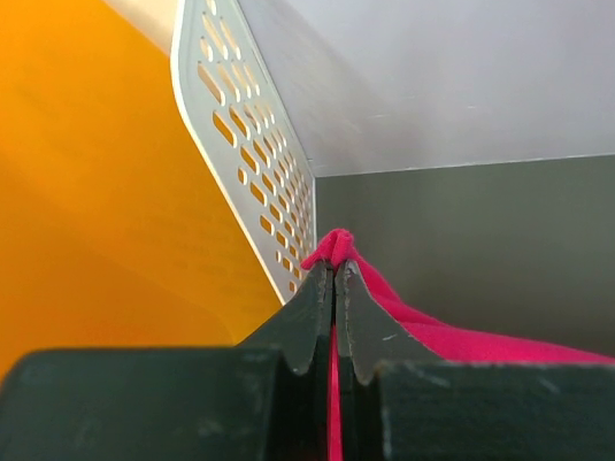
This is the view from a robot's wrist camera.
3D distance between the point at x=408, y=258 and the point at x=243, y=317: 16 centimetres
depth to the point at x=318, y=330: 9 centimetres
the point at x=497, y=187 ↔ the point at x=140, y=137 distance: 30 centimetres
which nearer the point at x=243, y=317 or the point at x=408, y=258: the point at x=243, y=317
